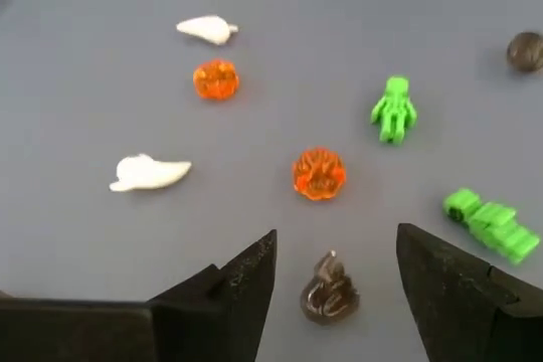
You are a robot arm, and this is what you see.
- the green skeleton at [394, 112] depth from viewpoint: 6.1 in
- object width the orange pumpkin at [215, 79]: 0.9 in
